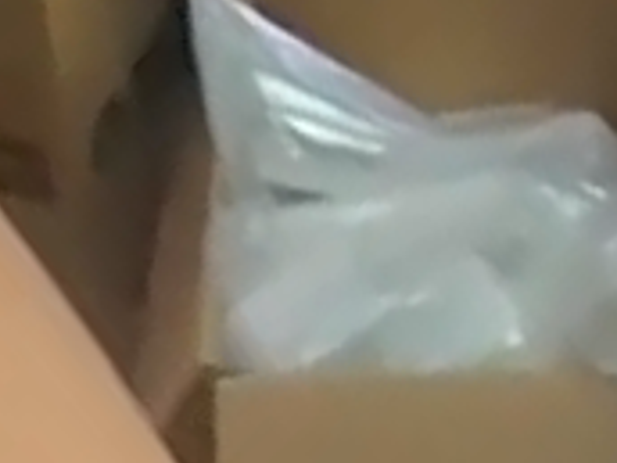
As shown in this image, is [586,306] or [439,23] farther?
[439,23]

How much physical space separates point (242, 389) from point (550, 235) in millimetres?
206

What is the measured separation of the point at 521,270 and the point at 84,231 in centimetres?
32.2

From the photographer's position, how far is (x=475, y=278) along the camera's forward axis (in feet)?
3.827

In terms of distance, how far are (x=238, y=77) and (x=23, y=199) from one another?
236 mm

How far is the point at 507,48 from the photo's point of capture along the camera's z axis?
4.415 ft

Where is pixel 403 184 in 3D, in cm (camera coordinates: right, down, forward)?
(5.5, -2.7, 115.7)

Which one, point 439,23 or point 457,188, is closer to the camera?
point 457,188

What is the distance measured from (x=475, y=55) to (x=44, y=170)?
0.298 meters

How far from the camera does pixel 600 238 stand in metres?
1.083

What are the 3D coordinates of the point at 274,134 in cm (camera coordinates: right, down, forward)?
(-1.9, -5.5, 113.3)

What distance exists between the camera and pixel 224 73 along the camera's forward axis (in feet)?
3.665

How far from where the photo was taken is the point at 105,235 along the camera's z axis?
133.7 cm

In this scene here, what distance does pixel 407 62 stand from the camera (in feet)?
4.457

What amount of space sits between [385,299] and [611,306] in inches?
4.91

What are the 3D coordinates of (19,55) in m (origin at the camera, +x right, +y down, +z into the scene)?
(-0.178, -0.109, 1.243)

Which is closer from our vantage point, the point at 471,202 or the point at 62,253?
the point at 471,202

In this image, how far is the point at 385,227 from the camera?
115.8cm

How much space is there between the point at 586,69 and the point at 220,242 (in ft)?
1.107

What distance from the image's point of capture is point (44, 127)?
1274mm

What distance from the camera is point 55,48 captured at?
124.1 cm
